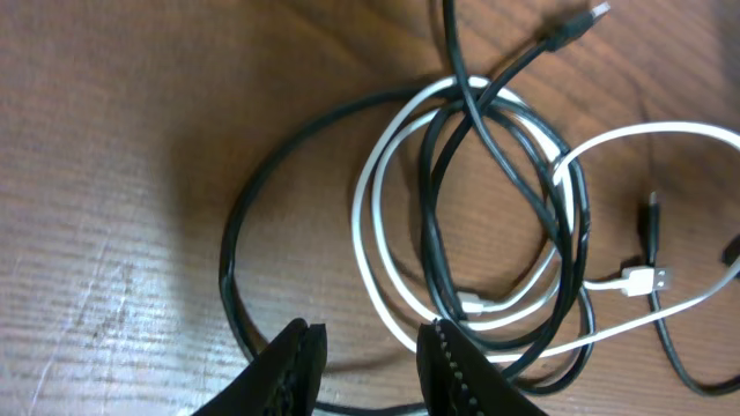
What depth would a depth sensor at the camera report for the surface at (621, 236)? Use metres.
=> 0.196 meters
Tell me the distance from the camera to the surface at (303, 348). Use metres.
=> 0.088 meters
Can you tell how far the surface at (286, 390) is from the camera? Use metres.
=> 0.073 meters
